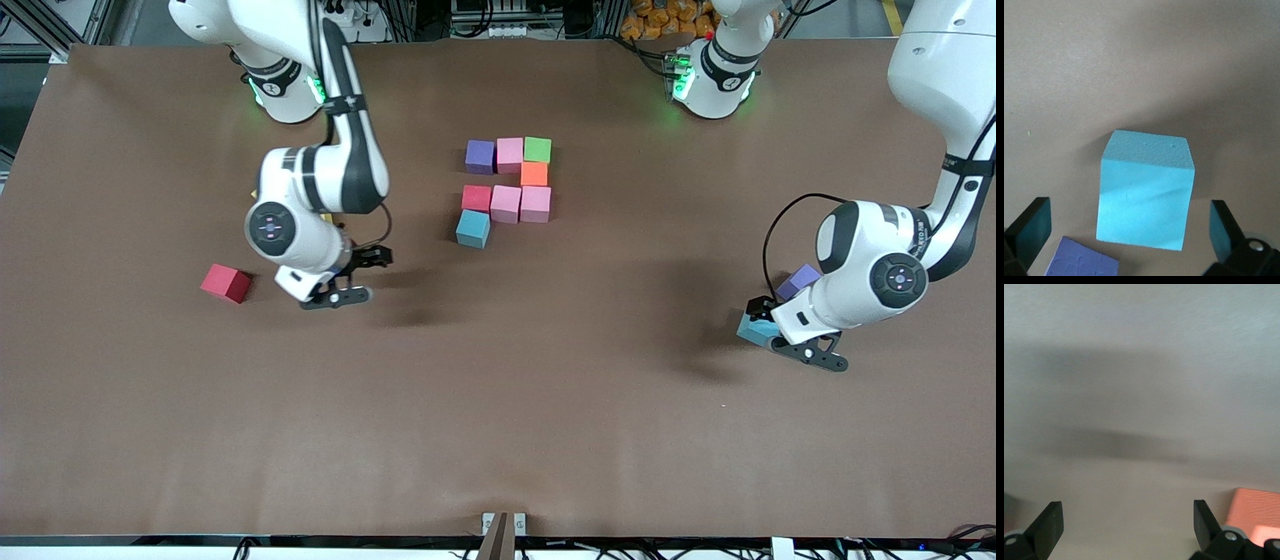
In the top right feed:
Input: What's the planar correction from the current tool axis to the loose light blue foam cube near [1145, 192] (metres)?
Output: Right by 0.009 meters / up by 0.009 meters.
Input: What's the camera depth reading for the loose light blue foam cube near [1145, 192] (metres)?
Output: 0.174 meters.
